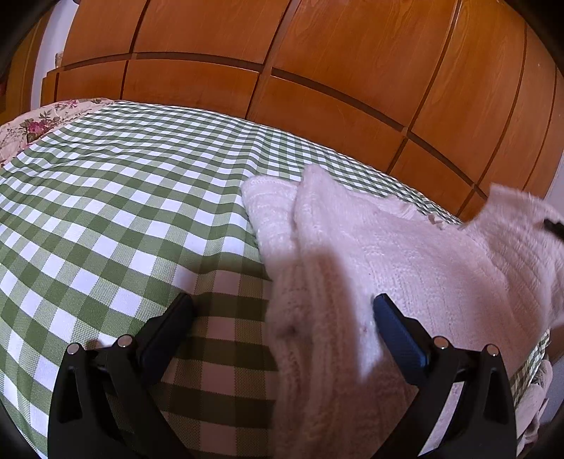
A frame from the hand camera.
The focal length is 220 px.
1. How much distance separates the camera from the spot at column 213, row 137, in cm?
29.5 centimeters
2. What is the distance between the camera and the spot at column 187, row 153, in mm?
231 millimeters
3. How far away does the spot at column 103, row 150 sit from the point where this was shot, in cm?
17.8 centimeters
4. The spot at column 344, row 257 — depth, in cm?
13.2 centimeters
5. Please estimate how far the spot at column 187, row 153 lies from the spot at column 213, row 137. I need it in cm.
8.1 centimeters
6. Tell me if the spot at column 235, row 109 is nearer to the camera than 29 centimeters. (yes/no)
No
